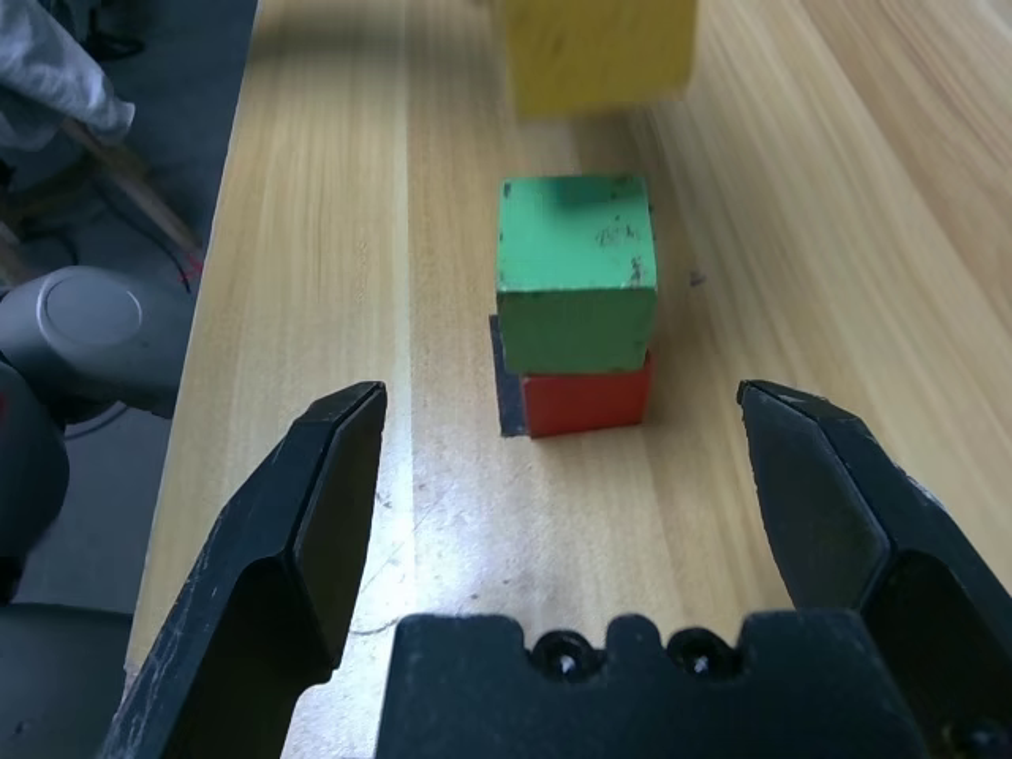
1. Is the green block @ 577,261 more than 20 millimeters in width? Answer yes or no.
Yes
